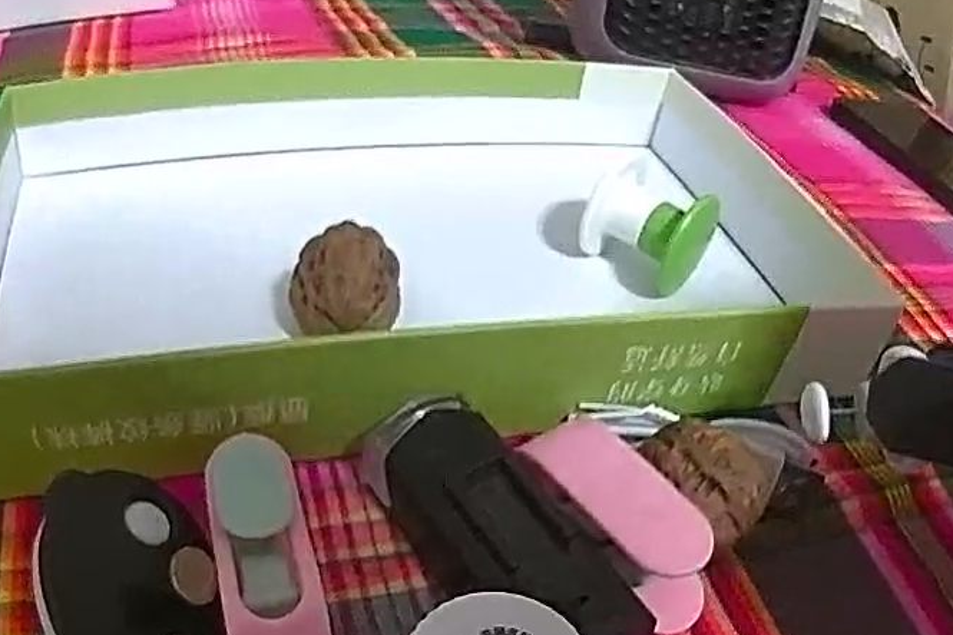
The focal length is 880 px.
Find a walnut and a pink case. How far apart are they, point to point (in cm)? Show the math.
Walnut: pixel (344, 283), depth ~ 20.0 cm
Pink case: pixel (265, 579), depth ~ 14.8 cm
Gap in the image plane ~ 6.1 cm
Depth gap = 20.0 - 14.8 = 5.2 cm
Distance = sqrt(gap in the image plane**2 + depth gap**2) = sqrt(6.1**2 + 5.2**2) = 8.0 cm
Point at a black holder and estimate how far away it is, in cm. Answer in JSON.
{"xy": [122, 608], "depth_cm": 13.4}
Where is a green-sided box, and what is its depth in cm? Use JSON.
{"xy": [344, 414], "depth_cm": 18.4}
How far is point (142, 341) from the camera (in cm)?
21.0
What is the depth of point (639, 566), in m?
0.16
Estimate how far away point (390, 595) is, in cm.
17.2
